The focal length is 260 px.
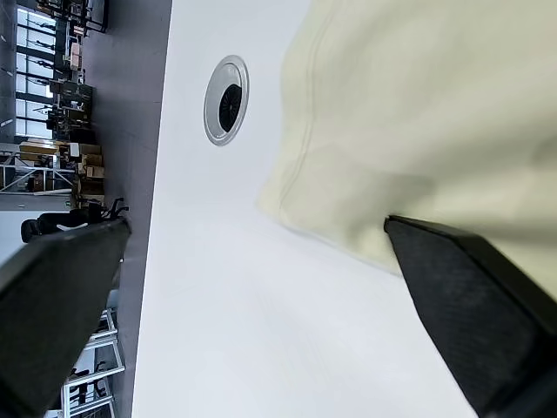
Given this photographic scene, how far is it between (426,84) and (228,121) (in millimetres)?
174

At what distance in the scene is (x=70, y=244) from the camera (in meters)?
0.066

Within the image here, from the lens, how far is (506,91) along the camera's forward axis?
0.088m

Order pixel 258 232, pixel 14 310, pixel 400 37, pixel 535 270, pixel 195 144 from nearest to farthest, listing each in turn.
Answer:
1. pixel 14 310
2. pixel 535 270
3. pixel 400 37
4. pixel 258 232
5. pixel 195 144

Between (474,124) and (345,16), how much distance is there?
0.302ft

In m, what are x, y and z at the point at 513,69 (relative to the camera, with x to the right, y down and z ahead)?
(0.078, -0.050, 0.086)

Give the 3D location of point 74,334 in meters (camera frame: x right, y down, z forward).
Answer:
(-0.051, 0.029, 0.066)

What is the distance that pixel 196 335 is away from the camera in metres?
0.293

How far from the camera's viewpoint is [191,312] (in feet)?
0.987

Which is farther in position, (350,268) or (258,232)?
(258,232)

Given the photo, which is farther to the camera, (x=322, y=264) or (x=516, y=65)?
(x=322, y=264)

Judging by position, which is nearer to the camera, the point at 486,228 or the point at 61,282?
the point at 61,282

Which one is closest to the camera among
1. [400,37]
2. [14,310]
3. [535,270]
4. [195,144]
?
[14,310]

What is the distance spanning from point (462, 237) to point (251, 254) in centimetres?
16.6

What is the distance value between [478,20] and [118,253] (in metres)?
0.151

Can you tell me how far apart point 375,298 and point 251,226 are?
115 mm

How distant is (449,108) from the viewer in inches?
4.02

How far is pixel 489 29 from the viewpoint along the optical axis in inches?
3.60

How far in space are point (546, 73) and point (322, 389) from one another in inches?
6.82

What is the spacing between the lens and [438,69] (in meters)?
0.105

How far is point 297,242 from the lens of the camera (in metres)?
0.169

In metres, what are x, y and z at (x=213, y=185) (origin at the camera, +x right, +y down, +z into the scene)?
(-0.065, -0.035, 0.262)

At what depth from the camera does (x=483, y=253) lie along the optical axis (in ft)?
0.188
